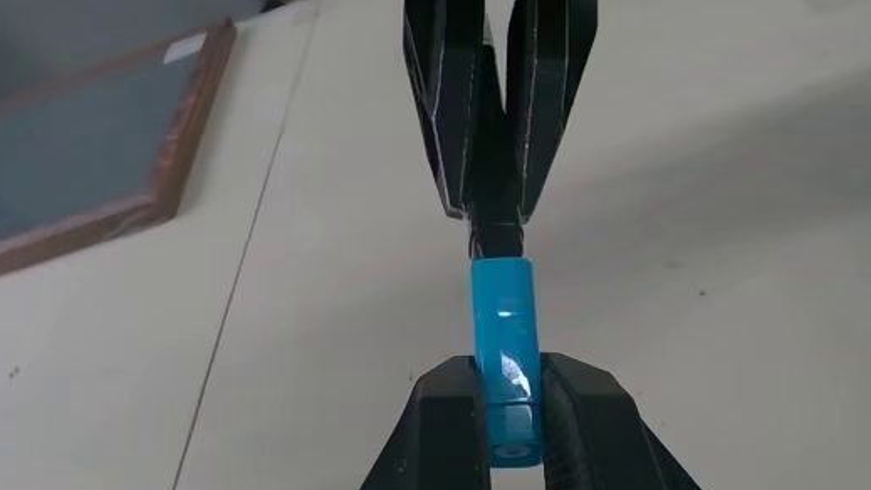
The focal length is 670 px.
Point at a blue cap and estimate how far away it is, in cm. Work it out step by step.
Pixel: (505, 336)
Endpoints: (502, 258), (512, 467)
Size in the image = √((512 - 502)² + (467 - 258)²) = 209 px
Actual size ≈ 3.2 cm
Depth = focal length × actual size / size in the image = 670 × 3.2 / 209 = 10.3 cm
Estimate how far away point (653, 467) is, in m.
0.070
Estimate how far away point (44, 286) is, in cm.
39.4
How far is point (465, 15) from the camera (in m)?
0.118
